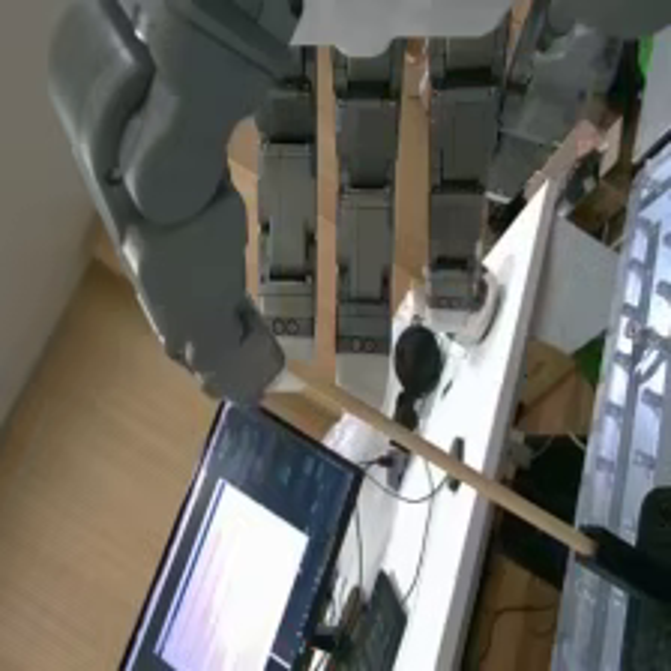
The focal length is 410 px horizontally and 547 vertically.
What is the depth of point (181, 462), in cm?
239.0
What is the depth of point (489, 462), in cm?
51.6
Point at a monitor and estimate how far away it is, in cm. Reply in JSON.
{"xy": [241, 582], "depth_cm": 80.7}
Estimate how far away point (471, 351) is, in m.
0.704
